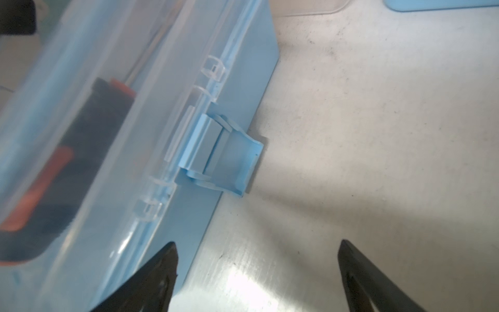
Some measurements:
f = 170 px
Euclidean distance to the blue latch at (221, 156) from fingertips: 0.063 metres
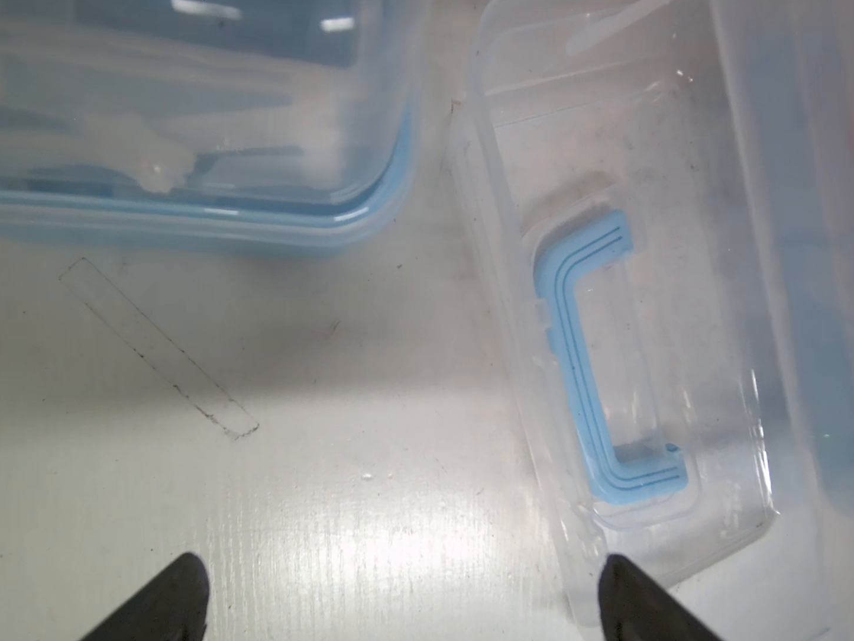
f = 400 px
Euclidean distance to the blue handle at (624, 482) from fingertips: 0.162 metres
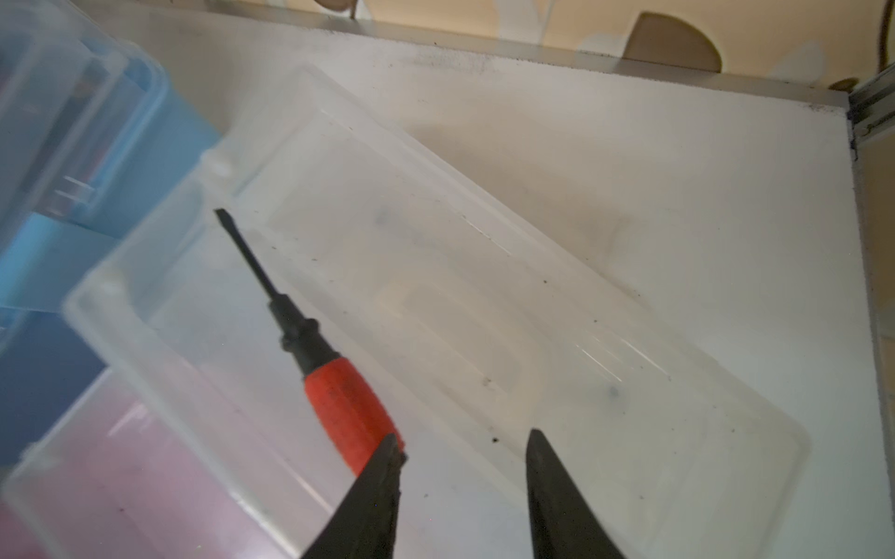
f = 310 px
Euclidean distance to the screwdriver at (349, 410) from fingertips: 0.040 metres
